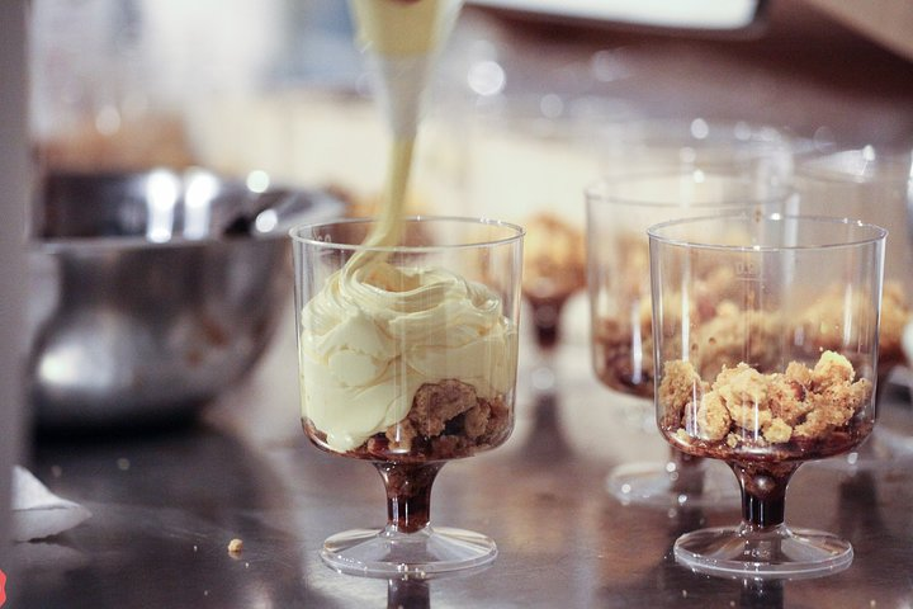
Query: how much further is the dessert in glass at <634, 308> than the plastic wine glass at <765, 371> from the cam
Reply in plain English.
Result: From the viewpoint, the dessert in glass at <634, 308> is farther than the plastic wine glass at <765, 371> by approximately 113 millimeters.
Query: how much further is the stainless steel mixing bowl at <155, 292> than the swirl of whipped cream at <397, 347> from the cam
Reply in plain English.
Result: From the viewpoint, the stainless steel mixing bowl at <155, 292> is farther than the swirl of whipped cream at <397, 347> by approximately 156 millimeters.
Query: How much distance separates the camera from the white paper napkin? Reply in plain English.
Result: The white paper napkin sits 722 millimeters from the camera.
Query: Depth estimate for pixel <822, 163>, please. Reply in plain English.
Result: Relative to the camera, pixel <822, 163> sits at a depth of 823 millimeters.
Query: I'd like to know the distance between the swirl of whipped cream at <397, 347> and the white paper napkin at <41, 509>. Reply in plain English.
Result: The straight-line distance between the swirl of whipped cream at <397, 347> and the white paper napkin at <41, 509> is 138 millimeters.
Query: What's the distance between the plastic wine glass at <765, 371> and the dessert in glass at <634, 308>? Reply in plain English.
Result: The plastic wine glass at <765, 371> and the dessert in glass at <634, 308> are 118 millimeters apart.
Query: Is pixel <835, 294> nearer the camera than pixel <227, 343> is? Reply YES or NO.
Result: YES
